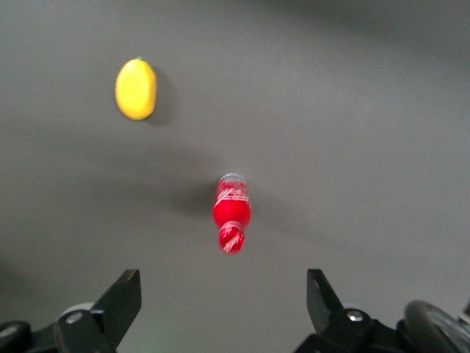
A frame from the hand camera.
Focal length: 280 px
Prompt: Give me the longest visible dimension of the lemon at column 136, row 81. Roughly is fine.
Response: About 81 mm

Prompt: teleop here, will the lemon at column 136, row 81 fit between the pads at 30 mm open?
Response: No

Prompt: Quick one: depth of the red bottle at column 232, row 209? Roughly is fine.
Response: About 331 mm

